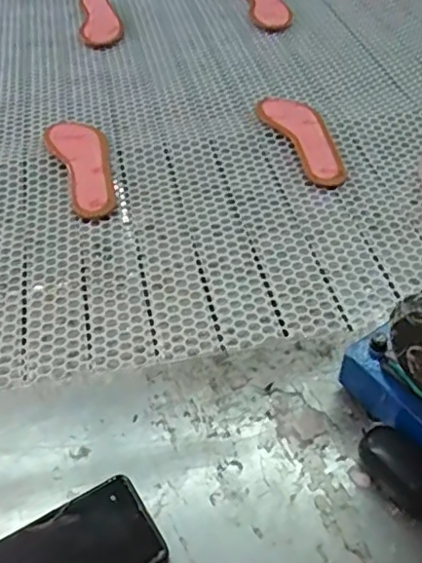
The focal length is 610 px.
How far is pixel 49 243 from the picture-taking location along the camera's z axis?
721 mm

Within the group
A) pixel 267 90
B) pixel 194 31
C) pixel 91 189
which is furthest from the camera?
pixel 194 31

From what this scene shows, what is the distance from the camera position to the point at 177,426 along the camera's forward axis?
516 millimetres

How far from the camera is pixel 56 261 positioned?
2.292 feet

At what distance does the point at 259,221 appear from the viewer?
742 mm

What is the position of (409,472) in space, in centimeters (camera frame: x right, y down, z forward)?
(15.4, 14.9, 47.6)

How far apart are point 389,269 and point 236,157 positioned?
277 mm

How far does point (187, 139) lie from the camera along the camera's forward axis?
0.858 m

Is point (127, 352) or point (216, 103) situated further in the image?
point (216, 103)

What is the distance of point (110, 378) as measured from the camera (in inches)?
21.12

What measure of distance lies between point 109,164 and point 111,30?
412 mm

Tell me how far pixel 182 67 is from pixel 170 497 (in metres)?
0.773

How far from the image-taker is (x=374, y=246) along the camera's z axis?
0.702m

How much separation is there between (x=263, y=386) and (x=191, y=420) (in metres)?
0.071

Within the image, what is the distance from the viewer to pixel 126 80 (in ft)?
3.322

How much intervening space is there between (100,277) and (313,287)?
0.235 metres

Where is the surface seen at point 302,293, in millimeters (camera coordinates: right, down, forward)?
(98, 13, 654)

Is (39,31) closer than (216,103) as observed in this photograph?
No

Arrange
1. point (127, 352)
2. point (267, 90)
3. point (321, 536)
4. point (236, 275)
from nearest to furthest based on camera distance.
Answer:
point (321, 536) < point (127, 352) < point (236, 275) < point (267, 90)

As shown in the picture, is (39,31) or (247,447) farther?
(39,31)

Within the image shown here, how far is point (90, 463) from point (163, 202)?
0.379m

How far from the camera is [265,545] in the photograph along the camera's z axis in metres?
0.447

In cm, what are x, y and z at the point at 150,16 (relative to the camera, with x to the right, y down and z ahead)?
(-11.6, -50.9, 117.4)
